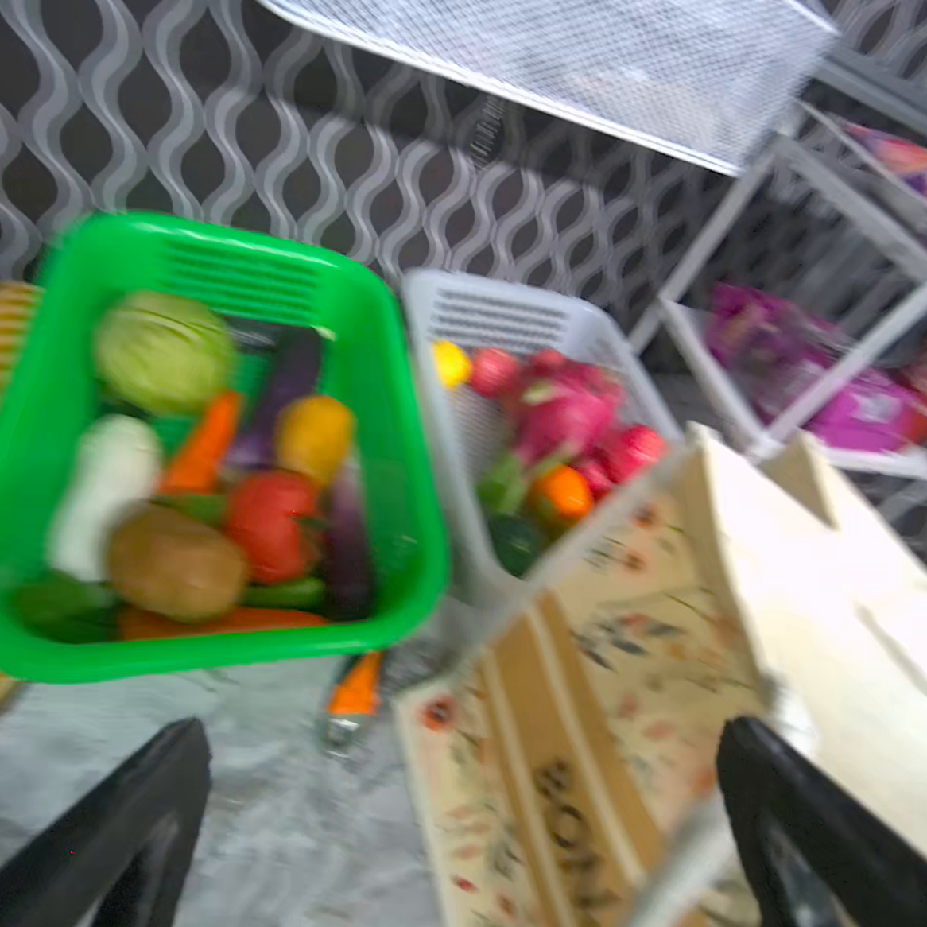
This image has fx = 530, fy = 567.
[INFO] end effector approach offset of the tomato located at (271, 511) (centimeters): 24.2
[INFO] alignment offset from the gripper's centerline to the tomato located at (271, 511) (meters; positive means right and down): -0.128, 0.109
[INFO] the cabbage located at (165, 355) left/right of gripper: left
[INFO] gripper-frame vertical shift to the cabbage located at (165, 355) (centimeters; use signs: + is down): 3.4
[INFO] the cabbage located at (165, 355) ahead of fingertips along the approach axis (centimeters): 32.6
